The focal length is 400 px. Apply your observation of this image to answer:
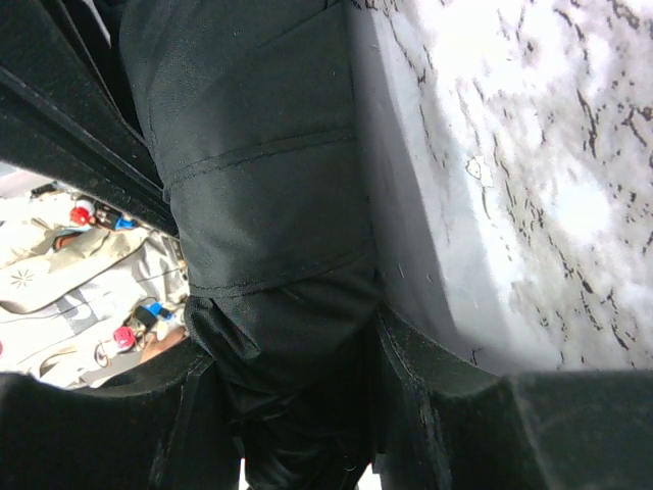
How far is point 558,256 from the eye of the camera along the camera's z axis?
0.077 metres

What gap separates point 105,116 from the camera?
9.3 centimetres

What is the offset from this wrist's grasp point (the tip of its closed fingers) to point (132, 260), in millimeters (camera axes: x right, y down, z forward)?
(-466, 13, 805)

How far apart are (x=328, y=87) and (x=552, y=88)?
4.8cm

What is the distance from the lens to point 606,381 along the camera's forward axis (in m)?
0.033

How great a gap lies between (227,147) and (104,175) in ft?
0.122

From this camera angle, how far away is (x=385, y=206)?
122mm

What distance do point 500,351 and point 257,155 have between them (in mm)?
76

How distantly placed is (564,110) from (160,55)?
7.9 cm

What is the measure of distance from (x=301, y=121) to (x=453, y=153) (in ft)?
0.116

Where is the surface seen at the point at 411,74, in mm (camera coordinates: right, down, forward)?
(19, -41, 94)

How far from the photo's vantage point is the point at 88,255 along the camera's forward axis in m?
0.917

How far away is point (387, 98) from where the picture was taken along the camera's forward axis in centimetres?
10.5

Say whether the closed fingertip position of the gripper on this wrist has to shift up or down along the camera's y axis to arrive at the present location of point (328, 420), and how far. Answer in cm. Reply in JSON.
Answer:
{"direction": "down", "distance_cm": 2.5}

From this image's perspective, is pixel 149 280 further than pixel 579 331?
Yes

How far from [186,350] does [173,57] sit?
63mm

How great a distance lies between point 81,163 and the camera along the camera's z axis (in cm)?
9.5

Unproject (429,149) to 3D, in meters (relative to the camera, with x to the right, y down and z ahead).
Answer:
(0.024, -0.024, 0.098)

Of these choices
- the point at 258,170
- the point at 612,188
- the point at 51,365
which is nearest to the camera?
the point at 612,188

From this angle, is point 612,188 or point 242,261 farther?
point 242,261

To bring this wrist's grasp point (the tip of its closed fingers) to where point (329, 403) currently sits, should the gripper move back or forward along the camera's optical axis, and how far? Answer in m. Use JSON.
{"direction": "back", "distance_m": 0.047}

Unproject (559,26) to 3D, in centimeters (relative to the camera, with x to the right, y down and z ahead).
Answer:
(3.7, -3.5, 6.3)

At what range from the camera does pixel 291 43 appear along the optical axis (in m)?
0.088

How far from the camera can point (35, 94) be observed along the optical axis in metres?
0.083

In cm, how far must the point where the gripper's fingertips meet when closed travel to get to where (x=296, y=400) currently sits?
5.4

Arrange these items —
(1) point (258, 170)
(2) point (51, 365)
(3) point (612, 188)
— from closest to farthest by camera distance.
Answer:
(3) point (612, 188) < (1) point (258, 170) < (2) point (51, 365)
